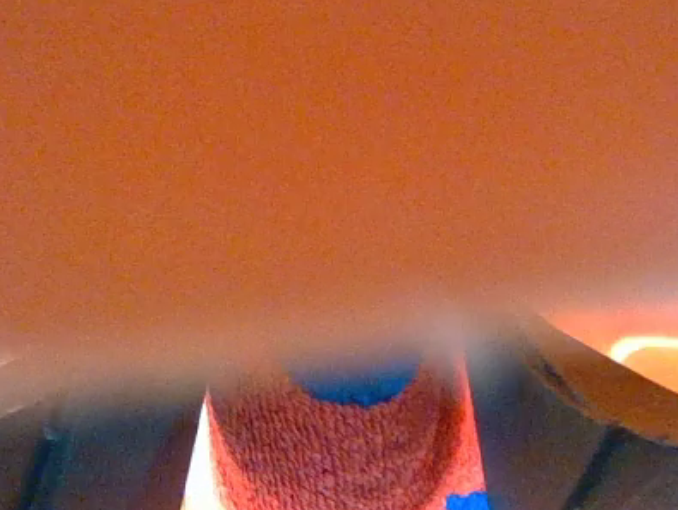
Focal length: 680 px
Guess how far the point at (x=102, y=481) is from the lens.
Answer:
It's 3.6 in away.
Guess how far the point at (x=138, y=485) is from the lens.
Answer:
It's 4.1 in away.
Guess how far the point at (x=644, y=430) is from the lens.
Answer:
It's 2.6 in away.
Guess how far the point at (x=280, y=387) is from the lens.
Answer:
It's 5.4 in away.
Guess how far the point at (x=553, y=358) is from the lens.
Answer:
It's 3.7 in away.
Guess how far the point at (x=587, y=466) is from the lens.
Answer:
It's 2.7 in away.
